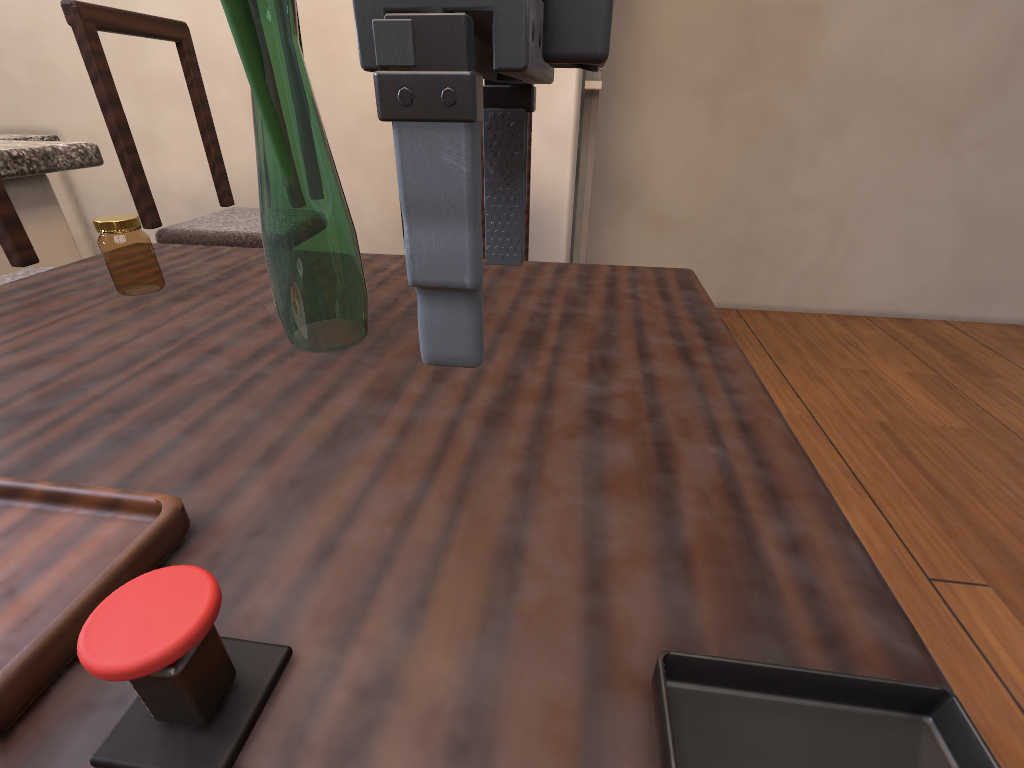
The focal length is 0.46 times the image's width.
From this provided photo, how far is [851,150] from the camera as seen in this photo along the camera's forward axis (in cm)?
242.2

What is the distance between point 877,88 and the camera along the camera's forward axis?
7.507ft

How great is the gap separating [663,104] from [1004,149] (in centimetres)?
162.0

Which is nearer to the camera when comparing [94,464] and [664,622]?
[664,622]

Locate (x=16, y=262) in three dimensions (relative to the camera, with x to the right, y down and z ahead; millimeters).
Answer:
(-1014, -249, 1005)

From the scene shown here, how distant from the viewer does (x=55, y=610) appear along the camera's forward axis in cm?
30.5

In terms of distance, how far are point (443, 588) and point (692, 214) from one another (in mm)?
2755

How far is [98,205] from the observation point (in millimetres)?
2235

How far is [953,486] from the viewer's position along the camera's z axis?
61.44 inches

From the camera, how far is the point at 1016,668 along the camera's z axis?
105.8 cm

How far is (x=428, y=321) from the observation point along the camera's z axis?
0.514 ft

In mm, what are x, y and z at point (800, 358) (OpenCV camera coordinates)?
(1370, -121, 2332)

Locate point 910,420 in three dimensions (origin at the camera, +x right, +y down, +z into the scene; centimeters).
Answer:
(152.8, 14.0, 188.4)

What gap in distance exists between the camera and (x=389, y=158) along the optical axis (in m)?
1.968

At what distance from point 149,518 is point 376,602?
0.194 meters

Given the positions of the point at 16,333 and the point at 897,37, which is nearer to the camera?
the point at 16,333

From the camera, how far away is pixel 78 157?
1.280 metres

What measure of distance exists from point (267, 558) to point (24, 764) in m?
0.144

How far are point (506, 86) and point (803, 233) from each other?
2950 mm

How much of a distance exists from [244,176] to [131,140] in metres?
0.911

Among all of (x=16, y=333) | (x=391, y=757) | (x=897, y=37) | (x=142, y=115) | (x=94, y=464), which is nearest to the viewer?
(x=391, y=757)

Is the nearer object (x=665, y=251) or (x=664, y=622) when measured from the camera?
(x=664, y=622)

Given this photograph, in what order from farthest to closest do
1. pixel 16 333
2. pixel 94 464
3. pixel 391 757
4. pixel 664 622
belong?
pixel 16 333, pixel 94 464, pixel 664 622, pixel 391 757
